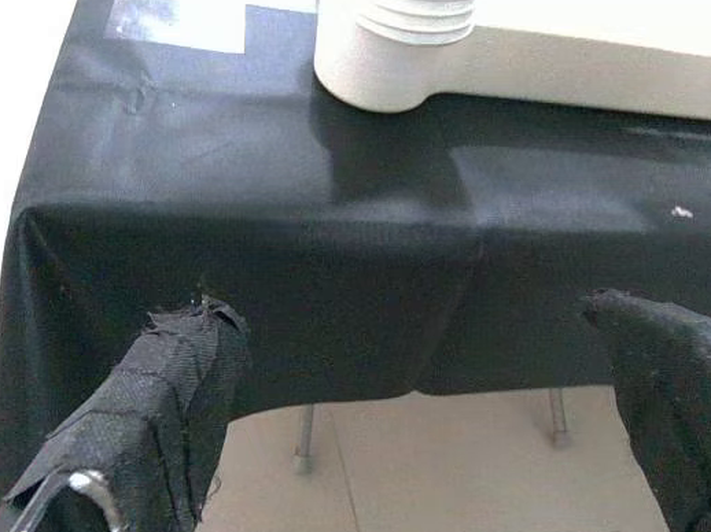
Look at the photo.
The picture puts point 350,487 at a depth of 82.3 centimetres.
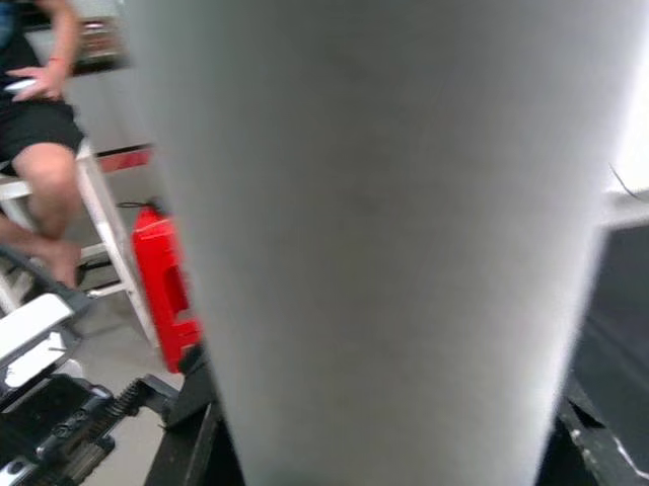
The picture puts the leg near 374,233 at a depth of 4.1 centimetres.
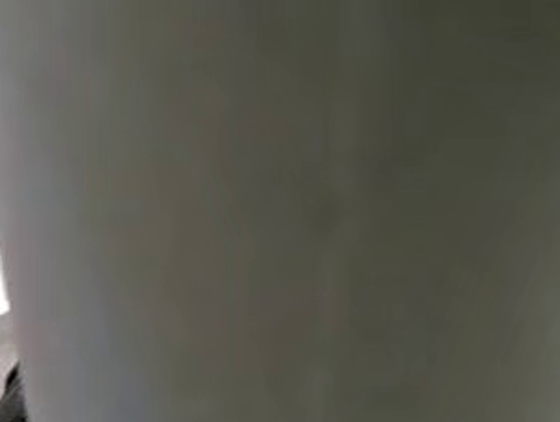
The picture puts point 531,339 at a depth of 4.7 centimetres.
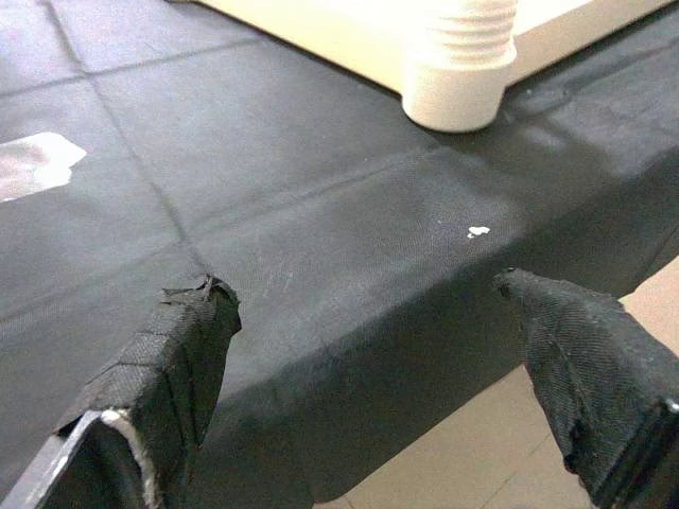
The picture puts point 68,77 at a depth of 29.2 centimetres.
